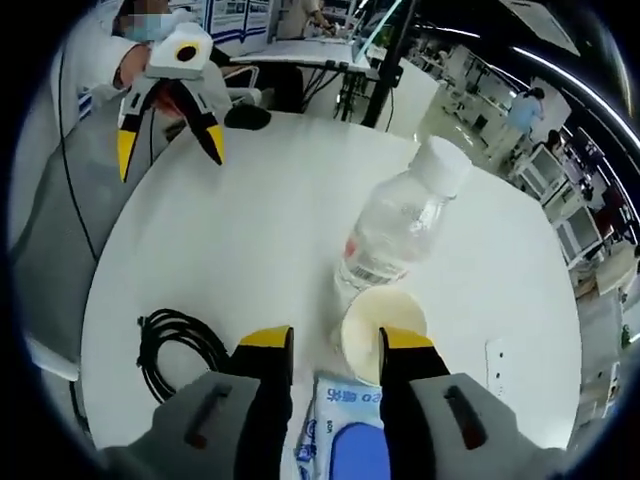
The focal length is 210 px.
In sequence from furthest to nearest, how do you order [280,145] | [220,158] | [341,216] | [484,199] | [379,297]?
[484,199] > [280,145] > [341,216] > [220,158] > [379,297]

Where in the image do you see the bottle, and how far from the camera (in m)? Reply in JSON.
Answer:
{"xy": [400, 230], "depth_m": 0.118}

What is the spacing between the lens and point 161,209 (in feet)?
0.741

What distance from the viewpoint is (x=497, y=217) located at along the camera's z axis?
0.376m

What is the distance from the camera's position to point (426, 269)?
0.857 ft

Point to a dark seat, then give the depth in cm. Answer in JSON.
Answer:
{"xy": [247, 117], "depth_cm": 34.9}

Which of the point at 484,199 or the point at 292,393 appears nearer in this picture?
the point at 292,393

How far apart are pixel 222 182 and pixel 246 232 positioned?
9.8 centimetres

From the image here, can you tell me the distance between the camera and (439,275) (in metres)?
0.260

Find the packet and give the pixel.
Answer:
[345,440]

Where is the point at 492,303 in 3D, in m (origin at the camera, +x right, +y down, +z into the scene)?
(0.254, 0.111, 0.249)

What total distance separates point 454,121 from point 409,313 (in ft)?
13.514

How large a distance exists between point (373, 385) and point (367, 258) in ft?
0.291

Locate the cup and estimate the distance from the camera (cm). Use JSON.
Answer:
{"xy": [383, 321], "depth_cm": 14.2}

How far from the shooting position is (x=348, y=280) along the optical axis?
185 millimetres

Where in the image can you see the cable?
[180, 350]

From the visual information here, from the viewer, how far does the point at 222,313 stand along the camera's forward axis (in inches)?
7.20

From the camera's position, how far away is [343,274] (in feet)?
0.621

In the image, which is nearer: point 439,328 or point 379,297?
point 379,297

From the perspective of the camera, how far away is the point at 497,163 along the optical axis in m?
2.475

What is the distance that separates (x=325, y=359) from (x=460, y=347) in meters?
0.175

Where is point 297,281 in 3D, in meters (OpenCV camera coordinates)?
(-0.037, 0.052, 0.220)
